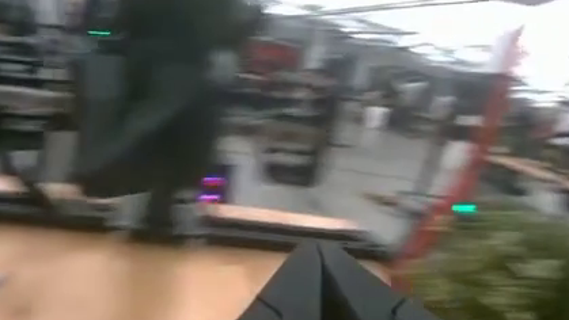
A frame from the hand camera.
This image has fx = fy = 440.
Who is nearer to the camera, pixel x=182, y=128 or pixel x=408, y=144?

pixel x=182, y=128

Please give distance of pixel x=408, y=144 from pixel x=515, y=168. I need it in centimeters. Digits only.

99

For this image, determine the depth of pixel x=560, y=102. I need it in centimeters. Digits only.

332

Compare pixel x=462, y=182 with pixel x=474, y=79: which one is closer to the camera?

pixel x=462, y=182

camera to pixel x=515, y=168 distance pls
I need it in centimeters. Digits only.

334

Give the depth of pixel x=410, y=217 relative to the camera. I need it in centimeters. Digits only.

377

